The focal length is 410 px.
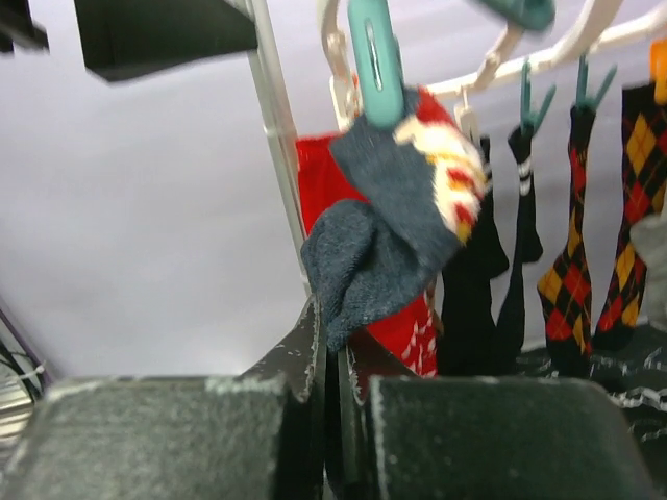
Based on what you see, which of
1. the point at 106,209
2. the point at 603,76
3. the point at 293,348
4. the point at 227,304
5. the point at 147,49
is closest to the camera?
the point at 293,348

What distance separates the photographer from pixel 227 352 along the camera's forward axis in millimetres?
615

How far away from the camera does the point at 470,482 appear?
0.029 metres

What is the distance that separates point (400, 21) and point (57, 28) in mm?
356

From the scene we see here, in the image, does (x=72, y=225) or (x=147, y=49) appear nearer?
(x=147, y=49)

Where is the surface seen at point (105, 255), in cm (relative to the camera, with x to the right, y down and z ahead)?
(-30.4, 0.2, 53.1)

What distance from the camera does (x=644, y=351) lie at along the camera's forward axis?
1.700ft

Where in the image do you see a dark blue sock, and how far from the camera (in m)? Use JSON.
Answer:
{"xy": [386, 251], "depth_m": 0.099}

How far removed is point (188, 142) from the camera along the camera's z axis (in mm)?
478

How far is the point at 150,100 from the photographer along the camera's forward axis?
455 millimetres

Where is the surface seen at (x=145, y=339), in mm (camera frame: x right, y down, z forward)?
(-280, 123, 592)

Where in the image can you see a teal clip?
(374, 63)

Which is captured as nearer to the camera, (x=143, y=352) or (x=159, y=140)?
(x=159, y=140)

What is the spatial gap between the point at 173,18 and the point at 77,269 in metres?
0.470

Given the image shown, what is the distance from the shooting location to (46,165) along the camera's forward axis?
477mm

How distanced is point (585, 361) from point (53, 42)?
710mm

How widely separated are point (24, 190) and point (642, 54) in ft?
2.310

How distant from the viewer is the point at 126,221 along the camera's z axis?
0.514 m

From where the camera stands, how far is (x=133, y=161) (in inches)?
19.03
